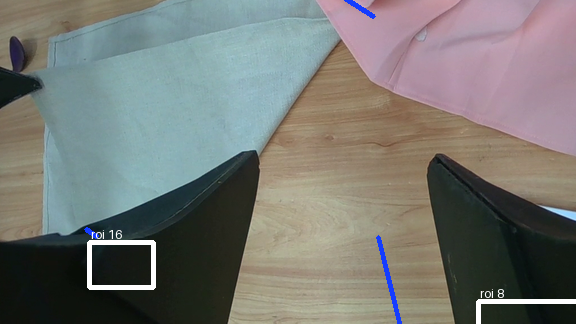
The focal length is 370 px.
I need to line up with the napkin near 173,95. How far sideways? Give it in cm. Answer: About 21.2 cm left.
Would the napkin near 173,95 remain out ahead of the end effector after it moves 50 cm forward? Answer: No
